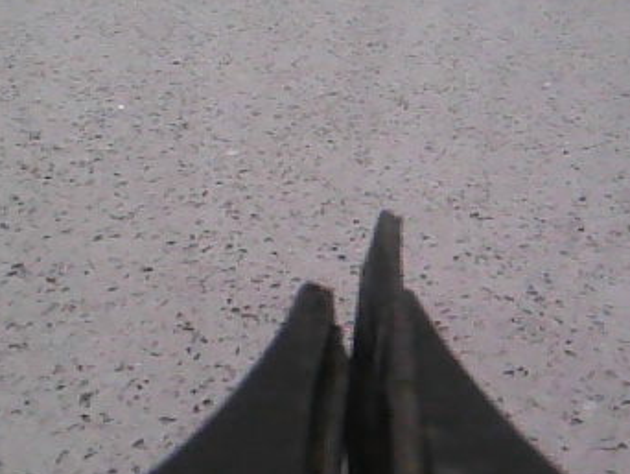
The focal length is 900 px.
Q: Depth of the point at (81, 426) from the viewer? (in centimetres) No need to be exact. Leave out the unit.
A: 20
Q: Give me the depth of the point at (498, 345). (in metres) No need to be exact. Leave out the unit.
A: 0.23
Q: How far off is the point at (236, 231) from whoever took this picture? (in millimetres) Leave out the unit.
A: 268
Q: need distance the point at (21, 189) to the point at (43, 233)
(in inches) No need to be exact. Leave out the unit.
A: 1
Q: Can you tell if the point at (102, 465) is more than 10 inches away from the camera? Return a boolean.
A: false
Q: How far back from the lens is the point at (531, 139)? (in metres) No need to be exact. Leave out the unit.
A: 0.33
